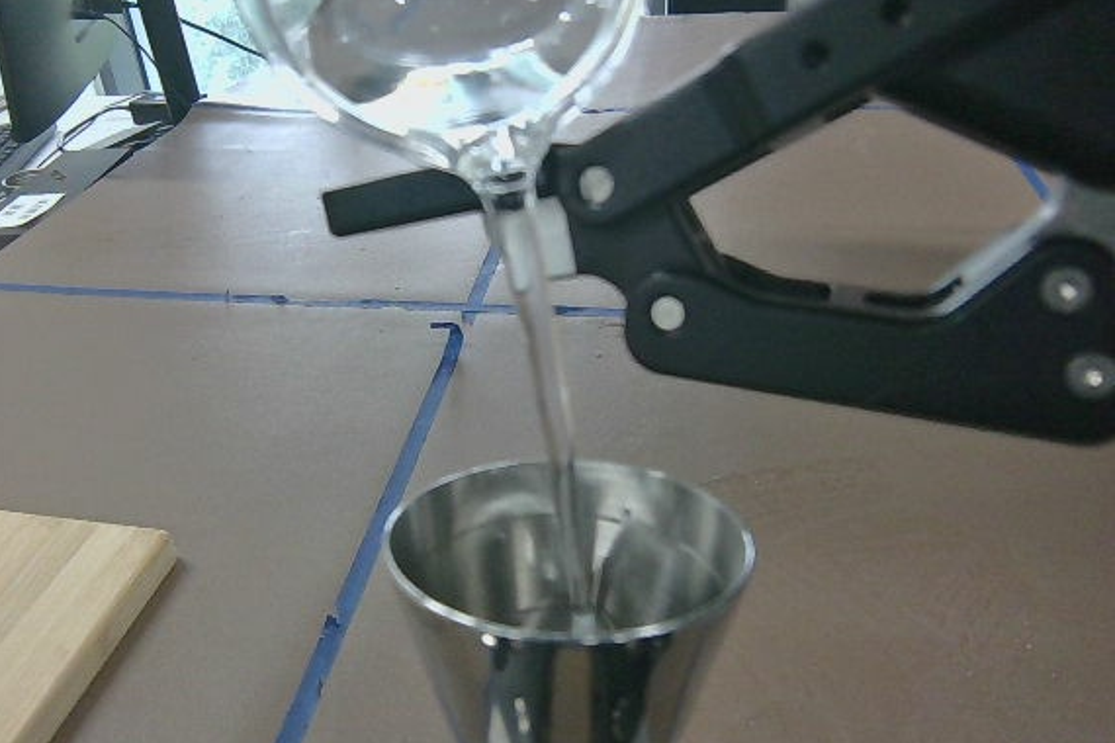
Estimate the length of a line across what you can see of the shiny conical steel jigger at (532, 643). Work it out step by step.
Physical size ≈ 5.0 cm
Edges: (419, 643), (716, 643)
Apparent size = 716 − 419 = 297 px
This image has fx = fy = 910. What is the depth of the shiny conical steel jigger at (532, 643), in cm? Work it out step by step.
Depth = focal length × physical size ÷ apparent size = 910 × 5.0 ÷ 297 = 15.3 cm
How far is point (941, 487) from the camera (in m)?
0.427
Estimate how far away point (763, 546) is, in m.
0.403
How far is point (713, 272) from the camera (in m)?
0.124
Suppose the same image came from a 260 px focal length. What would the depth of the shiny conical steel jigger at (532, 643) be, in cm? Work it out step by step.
Depth = focal length × physical size ÷ apparent size = 260 × 5.0 ÷ 297 = 4.4 cm
